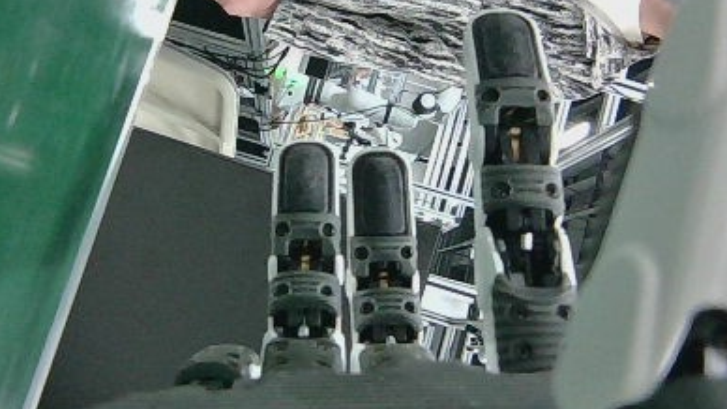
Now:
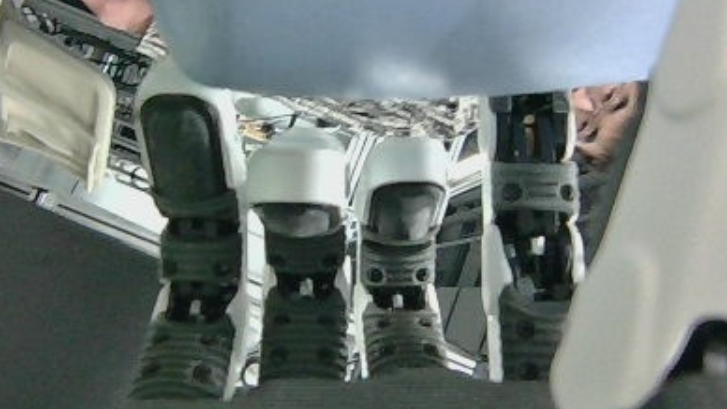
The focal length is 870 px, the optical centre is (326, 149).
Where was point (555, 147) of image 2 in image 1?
moved
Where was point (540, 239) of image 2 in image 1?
moved
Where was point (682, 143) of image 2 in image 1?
moved
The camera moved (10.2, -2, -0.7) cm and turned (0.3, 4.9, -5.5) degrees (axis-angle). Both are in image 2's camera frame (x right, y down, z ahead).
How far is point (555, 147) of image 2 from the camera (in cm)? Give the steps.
Same point in image 1: it moved, so can't triangulate
Depth ≈ 18.1 cm
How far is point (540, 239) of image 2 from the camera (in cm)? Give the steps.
Same point in image 1: it moved, so can't triangulate
Depth ≈ 18.0 cm
